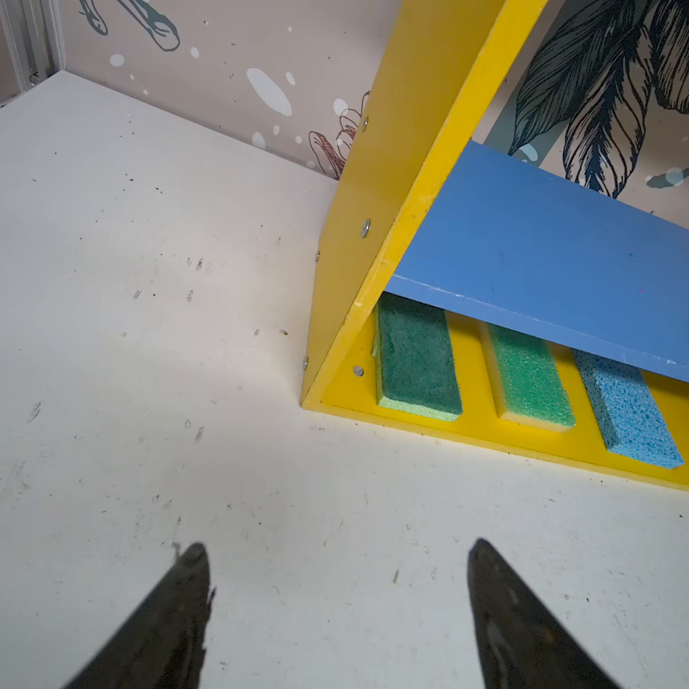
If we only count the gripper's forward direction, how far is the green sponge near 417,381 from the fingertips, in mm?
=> The green sponge near 417,381: 202 mm.
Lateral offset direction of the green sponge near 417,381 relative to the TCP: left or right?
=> Should be right.
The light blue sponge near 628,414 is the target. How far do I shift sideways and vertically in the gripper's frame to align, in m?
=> To center the light blue sponge near 628,414 on the tool axis, the gripper moves 0.286 m to the right and 0.147 m down.
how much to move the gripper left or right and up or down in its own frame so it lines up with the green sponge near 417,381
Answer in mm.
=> Aligning the claw with the green sponge near 417,381 in the tool frame takes 65 mm to the right and 84 mm down.
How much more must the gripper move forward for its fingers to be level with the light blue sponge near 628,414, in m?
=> 0.243 m in the pointing direction.
